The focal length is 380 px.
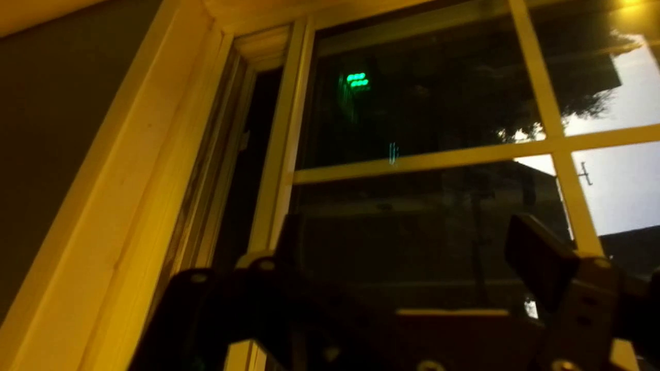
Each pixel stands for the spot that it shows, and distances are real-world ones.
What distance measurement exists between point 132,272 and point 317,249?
191 millimetres

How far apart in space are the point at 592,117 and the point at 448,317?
1.112 ft

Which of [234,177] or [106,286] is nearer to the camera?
[106,286]

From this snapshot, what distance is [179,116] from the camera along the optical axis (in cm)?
49.0

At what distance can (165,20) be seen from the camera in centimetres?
54.2

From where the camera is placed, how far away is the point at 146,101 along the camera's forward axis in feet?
1.489

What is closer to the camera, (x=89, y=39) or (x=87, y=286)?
(x=87, y=286)

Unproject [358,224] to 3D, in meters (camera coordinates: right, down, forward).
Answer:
(0.025, 0.038, 0.380)

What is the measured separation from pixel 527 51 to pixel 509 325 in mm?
401

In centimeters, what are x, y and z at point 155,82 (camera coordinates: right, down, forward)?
(-22.1, -13.1, 47.2)

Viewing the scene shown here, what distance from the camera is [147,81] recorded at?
461mm

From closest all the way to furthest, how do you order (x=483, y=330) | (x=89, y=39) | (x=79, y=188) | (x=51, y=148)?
(x=483, y=330)
(x=79, y=188)
(x=51, y=148)
(x=89, y=39)

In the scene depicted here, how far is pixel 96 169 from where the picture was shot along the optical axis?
0.393 metres

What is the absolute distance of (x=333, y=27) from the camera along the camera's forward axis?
0.537 m

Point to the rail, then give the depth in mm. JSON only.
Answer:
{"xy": [289, 103], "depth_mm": 478}

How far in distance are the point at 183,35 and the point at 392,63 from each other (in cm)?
29.6

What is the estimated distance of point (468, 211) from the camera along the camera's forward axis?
0.344 meters

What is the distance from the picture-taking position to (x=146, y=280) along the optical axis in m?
0.388
